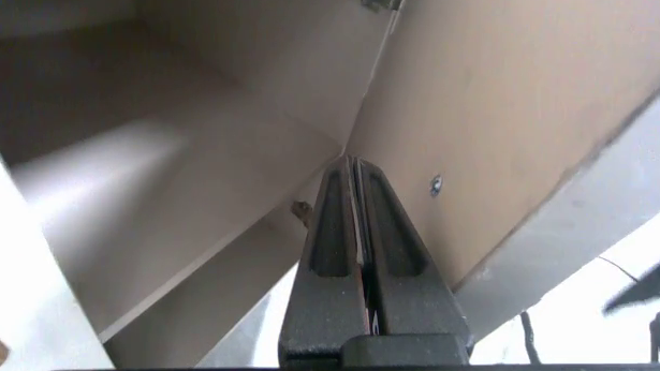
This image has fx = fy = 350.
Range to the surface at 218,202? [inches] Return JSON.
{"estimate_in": 15.6}

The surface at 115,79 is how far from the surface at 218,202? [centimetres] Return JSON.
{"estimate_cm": 27.1}

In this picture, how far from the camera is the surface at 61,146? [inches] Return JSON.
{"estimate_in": 15.4}

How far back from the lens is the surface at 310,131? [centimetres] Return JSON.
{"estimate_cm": 52.5}

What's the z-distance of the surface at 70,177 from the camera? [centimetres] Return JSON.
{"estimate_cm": 36.6}

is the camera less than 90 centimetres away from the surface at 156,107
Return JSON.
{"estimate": true}

